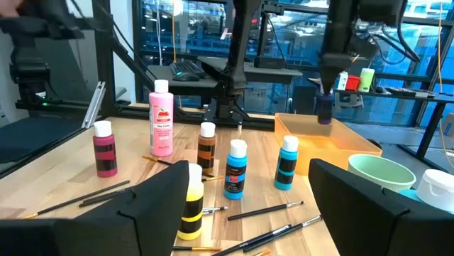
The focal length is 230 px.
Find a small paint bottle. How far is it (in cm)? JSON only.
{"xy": [237, 158], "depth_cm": 36.3}
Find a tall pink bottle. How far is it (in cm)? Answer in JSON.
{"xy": [161, 98], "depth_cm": 46.7}
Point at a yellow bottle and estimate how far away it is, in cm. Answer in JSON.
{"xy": [189, 230], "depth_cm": 29.7}
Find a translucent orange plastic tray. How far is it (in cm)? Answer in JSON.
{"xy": [330, 142], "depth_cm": 67.9}
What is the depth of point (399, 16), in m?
0.422
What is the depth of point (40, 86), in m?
0.716
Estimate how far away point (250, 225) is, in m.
0.339
